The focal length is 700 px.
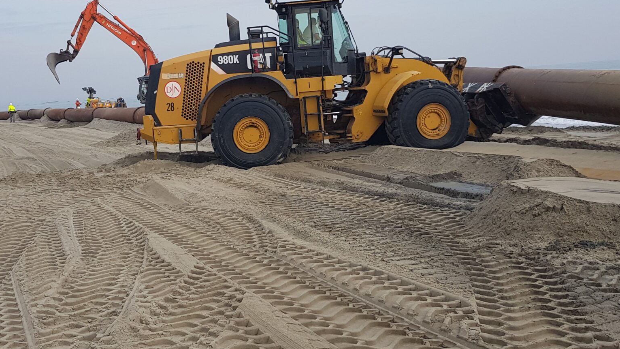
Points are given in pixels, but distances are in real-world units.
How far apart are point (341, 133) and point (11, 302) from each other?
744 cm

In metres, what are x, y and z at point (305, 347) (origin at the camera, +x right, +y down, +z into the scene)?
(-0.02, 0.87, 3.55)

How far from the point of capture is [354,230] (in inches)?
242

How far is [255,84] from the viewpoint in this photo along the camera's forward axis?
1122 centimetres

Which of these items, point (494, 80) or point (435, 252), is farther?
point (494, 80)

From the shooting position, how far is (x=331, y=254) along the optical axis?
530cm

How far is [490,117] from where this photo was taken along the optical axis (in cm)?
1196

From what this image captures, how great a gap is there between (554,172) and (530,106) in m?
3.98

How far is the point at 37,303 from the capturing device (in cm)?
454

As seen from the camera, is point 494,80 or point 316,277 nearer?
point 316,277

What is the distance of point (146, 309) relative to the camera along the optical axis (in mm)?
4268

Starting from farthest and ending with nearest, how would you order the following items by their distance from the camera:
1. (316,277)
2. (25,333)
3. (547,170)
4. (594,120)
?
(594,120), (547,170), (316,277), (25,333)

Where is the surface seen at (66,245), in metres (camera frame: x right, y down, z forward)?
(-2.19, 0.64, 6.23)

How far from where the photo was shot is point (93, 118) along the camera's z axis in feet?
89.6

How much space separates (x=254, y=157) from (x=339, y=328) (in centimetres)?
712

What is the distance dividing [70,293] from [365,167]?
583cm

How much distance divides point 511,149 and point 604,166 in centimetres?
179

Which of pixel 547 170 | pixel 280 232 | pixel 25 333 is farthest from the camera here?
pixel 547 170

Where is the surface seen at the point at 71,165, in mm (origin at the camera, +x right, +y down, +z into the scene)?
(-4706, -169, 13621)

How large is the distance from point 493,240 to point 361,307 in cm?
181

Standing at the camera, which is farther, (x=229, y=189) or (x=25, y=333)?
(x=229, y=189)

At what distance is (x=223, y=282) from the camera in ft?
15.5

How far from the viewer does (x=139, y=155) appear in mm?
12664
